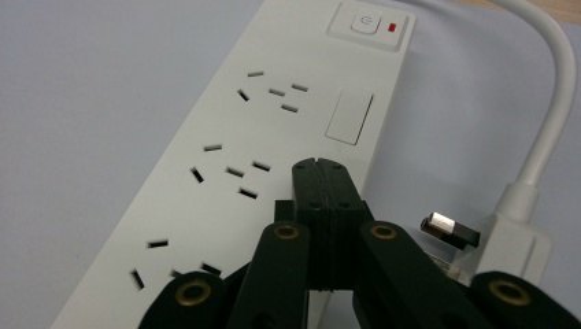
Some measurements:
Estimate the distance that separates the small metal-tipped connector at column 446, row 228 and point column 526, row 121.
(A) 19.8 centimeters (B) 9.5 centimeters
(B)
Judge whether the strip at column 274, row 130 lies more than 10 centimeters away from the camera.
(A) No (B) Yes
(B)
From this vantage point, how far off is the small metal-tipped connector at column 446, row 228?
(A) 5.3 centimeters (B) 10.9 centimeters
(B)
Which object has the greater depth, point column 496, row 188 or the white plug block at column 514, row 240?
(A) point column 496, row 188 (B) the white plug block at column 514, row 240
(A)
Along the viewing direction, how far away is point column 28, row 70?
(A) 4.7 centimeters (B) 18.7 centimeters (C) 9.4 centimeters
(B)
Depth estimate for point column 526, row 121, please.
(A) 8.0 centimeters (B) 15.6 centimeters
(B)
